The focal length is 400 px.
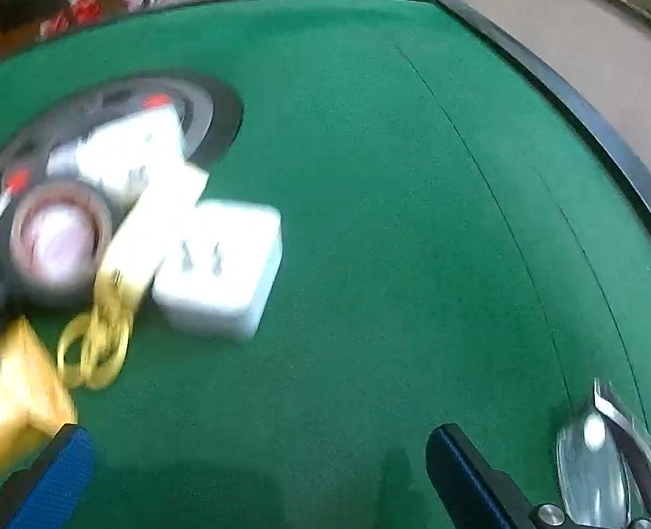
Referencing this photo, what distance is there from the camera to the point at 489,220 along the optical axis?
0.232 meters

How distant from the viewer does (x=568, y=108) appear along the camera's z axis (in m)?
0.341

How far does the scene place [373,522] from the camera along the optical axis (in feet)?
0.415

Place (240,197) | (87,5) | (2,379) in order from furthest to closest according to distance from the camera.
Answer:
(87,5) > (240,197) > (2,379)

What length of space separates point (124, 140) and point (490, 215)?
222 mm

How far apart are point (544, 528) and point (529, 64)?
49.8 centimetres

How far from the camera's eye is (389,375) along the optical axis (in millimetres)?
167

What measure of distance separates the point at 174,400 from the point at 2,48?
8.466 feet

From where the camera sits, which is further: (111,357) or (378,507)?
(111,357)

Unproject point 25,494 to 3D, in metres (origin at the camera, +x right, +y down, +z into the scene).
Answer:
(-0.064, 0.049, 0.059)

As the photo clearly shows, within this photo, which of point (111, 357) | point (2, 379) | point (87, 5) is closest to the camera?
point (2, 379)

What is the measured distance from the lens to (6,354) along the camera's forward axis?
4.99 inches

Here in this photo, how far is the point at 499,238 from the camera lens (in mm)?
223

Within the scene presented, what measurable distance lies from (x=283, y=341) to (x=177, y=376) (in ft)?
0.163

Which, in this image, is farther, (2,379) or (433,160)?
(433,160)

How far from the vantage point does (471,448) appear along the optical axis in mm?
97

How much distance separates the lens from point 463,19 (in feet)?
1.644

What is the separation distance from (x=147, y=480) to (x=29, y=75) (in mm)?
593

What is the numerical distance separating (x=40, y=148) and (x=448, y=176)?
311mm

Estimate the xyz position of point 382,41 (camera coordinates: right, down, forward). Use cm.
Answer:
(7.6, -25.9, 41.5)

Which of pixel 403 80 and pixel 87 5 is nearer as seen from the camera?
pixel 403 80

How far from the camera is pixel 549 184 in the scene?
0.262 metres

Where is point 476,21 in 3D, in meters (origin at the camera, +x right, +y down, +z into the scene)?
(0.242, -0.368, 0.499)
